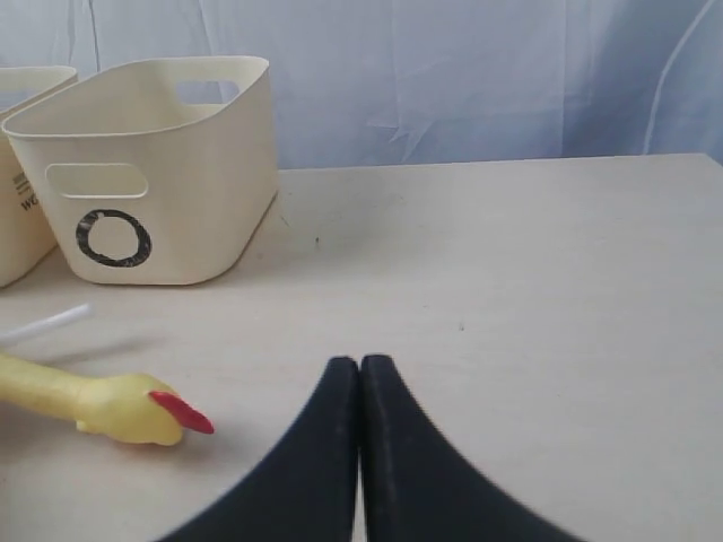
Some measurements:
<question>I need to know which is nearer the camera, the surface at column 208, row 107 or the surface at column 702, row 238. Reply in plain English.</question>
<answer>In the depth comparison of the surface at column 208, row 107 and the surface at column 702, row 238, the closer one is the surface at column 702, row 238.</answer>
<question>Estimate the camera's range to the surface at column 61, row 342. (Unit: m) A rough figure will do. Reply in plain English.</question>
<answer>The surface at column 61, row 342 sits 0.42 meters from the camera.</answer>
<question>Which is closest to the camera between the surface at column 119, row 330 and the surface at column 620, row 141? Reply in plain English.</question>
<answer>Of the surface at column 119, row 330 and the surface at column 620, row 141, the camera is closer to the surface at column 119, row 330.</answer>
<question>At what distance from the camera does the surface at column 328, row 70 appear? (Unit: m) A rough figure will do. Reply in plain English.</question>
<answer>The distance between the lens and the surface at column 328, row 70 is 0.77 meters.</answer>
<question>How far does the surface at column 328, row 70 sit from the surface at column 61, row 342? (Unit: m) A rough figure will do. Reply in plain English.</question>
<answer>The actual distance between the surface at column 61, row 342 and the surface at column 328, row 70 is close to 0.50 meters.</answer>
